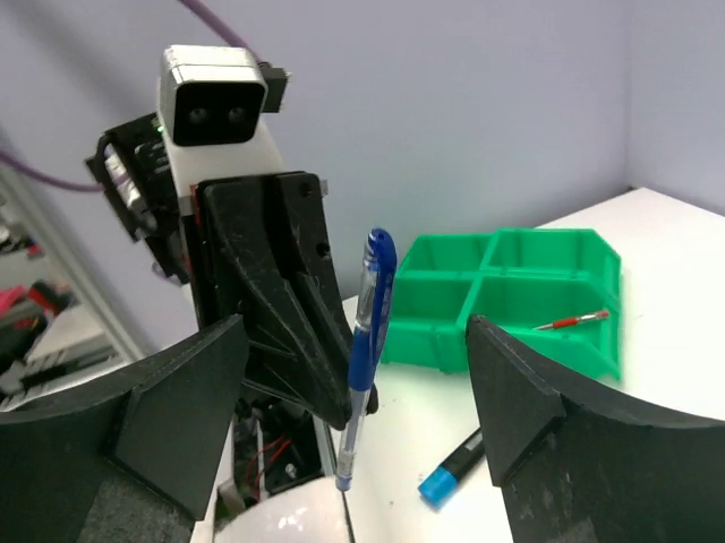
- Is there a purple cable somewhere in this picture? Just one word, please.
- Yes
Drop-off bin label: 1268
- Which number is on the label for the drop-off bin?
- Bin label 1268
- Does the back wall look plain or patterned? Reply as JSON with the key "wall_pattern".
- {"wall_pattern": "plain"}
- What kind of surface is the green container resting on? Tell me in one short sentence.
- It is resting on a plain white tabletop.
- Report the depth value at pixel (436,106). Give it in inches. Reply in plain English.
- Pixel (436,106) sits 29.3 inches from the camera.
